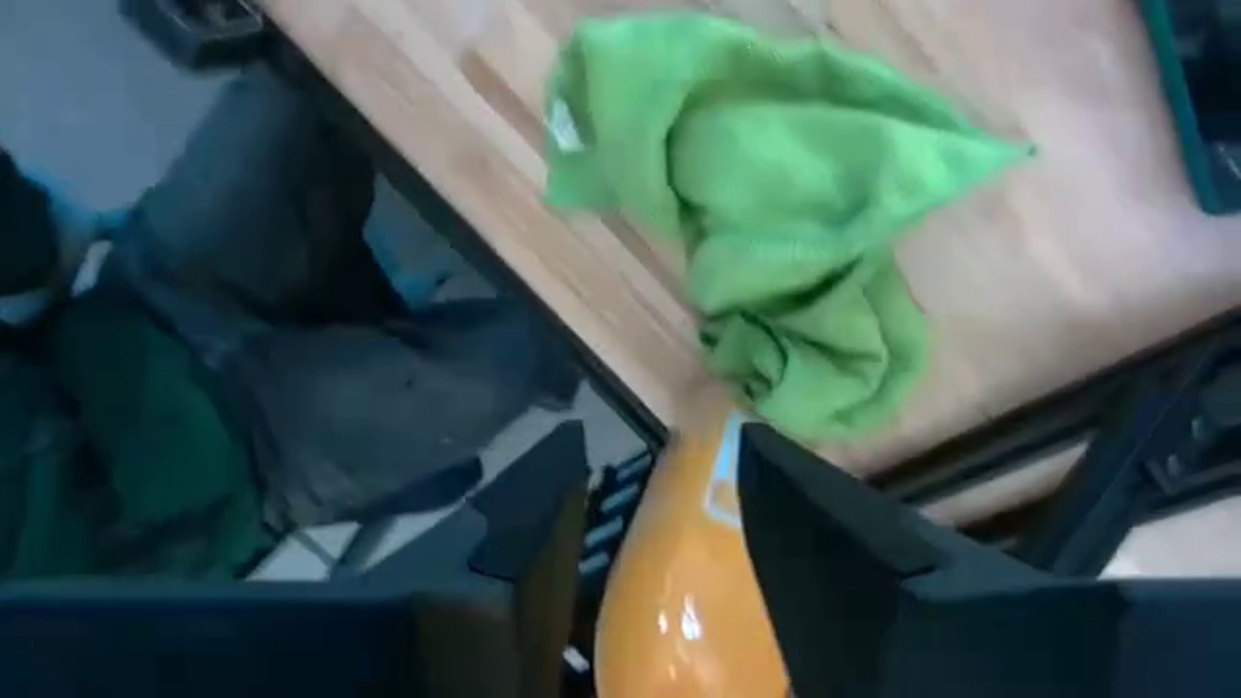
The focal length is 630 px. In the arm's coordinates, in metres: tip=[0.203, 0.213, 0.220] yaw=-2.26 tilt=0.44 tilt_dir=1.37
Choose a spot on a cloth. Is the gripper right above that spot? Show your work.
Cloth: at (795, 214)
Spot straight below the gripper: (820, 165)
Gap right in the picture ≈ -0.006 m
Gap up in the picture ≈ -0.022 m
Picture right, in the arm's axes = (cos(yaw), sin(yaw)) = (cos(-2.26), sin(-2.26)) = (-0.636, -0.772)
Picture up, in the arm's axes = (-sin(yaw), cos(yaw)) = (0.772, -0.636)
Move = gap right × picture right + gap up × picture up = -0.006 × (-0.636, -0.772) + (-0.022) × (0.772, -0.636) = (-0.013, 0.019) m
Target = tip + move = (0.203, 0.213) + (-0.013, 0.019) = (0.190, 0.232) m
Distance to move = √((-0.013)² + 0.019²) = 0.023 m
Lined up (within 0.02 m)? 0.023 ≥ 0.02, so no
